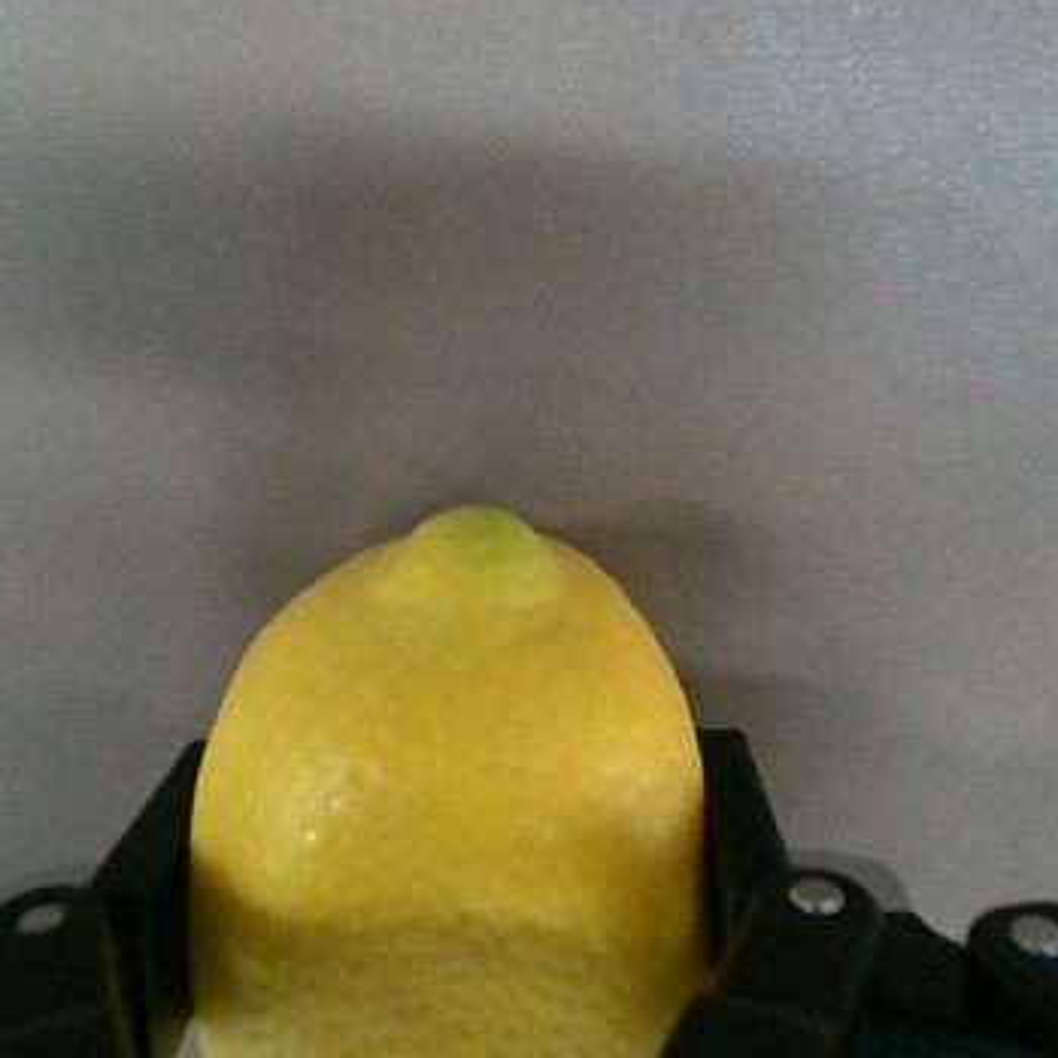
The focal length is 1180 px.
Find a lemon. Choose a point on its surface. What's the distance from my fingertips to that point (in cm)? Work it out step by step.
Where the fingertips would meet: pixel (463, 786), depth: about 16.4 cm
Lemon: pixel (450, 816), depth: about 11.5 cm
Ahead = object depth - fingertip depth = 11.5 - 16.4 = -4.9 cm
Right of the fingertips: about 0.2 cm
Down from the fingertips: about -1.5 cm
Straight-line distance = sqrt(ahead^2 + right^2 + down^2) = sqrt((-4.9)^2 + 0.2^2 + (-1.5)^2) = 5.1 cm
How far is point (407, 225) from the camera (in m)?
0.16
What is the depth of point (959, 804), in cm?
16.4
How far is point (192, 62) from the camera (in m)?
0.16
